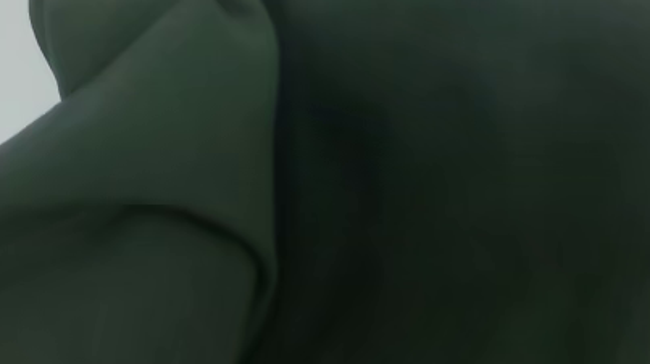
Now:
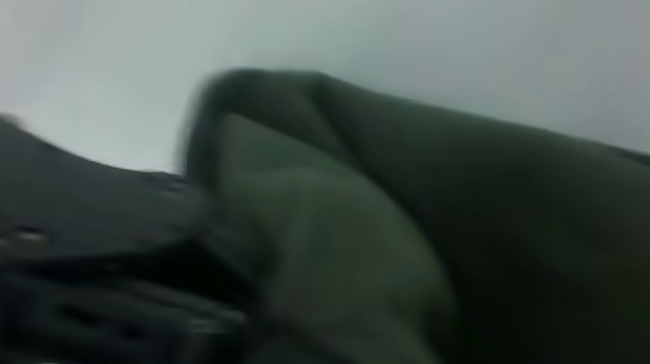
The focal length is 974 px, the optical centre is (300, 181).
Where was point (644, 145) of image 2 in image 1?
out of view
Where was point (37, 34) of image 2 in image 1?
out of view
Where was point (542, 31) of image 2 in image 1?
out of view
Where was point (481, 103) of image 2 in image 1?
out of view
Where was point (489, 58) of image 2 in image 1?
out of view
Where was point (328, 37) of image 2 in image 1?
out of view
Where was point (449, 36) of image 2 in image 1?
out of view
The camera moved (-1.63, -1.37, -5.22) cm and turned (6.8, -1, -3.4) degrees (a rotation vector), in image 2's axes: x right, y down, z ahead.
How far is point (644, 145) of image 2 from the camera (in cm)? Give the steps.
Same point in image 1: out of view, so can't triangulate
Estimated depth ~ 34.2 cm
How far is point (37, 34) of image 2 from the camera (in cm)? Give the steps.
Same point in image 1: out of view, so can't triangulate
Estimated depth ~ 53.8 cm
